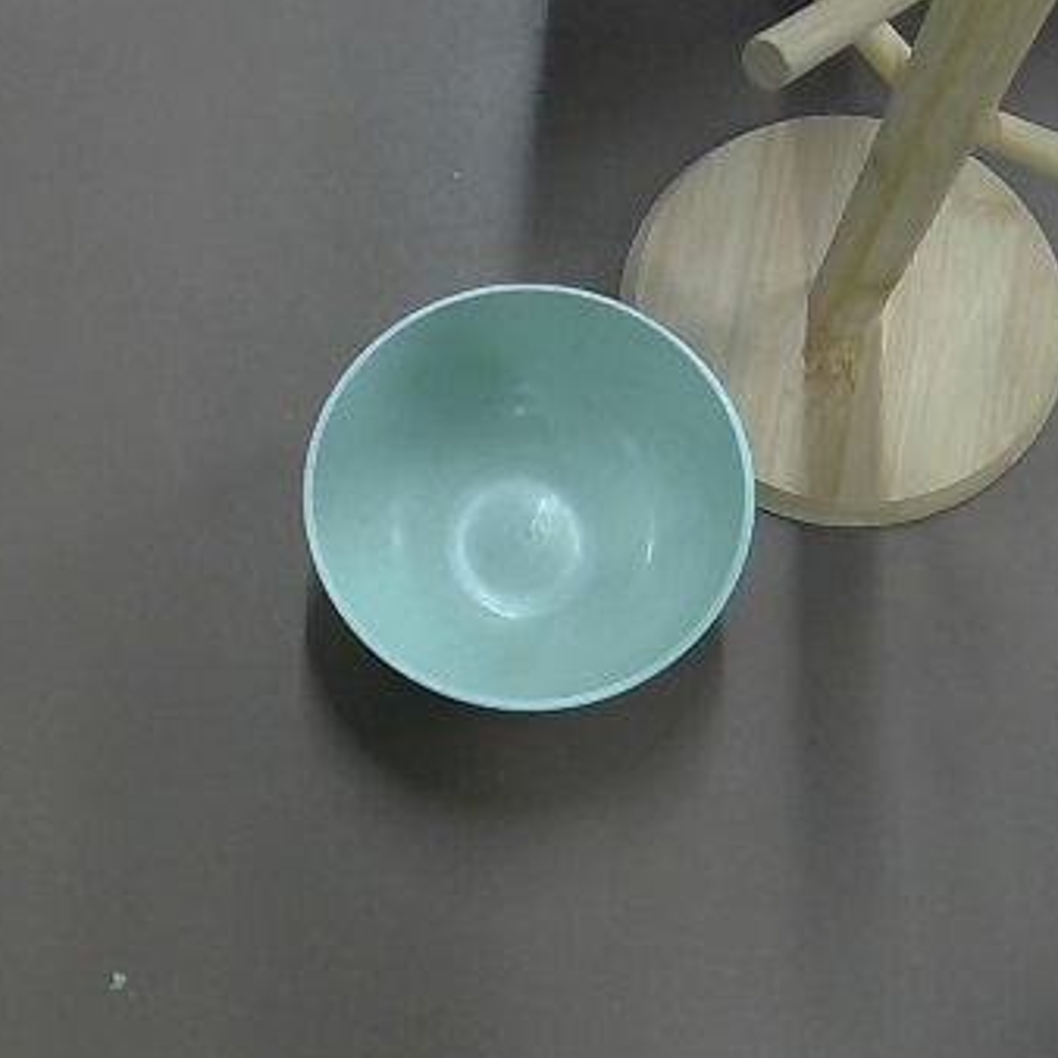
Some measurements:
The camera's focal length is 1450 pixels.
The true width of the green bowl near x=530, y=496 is 13.3 centimeters.
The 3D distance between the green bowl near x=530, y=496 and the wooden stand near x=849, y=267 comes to 12.4 centimeters.
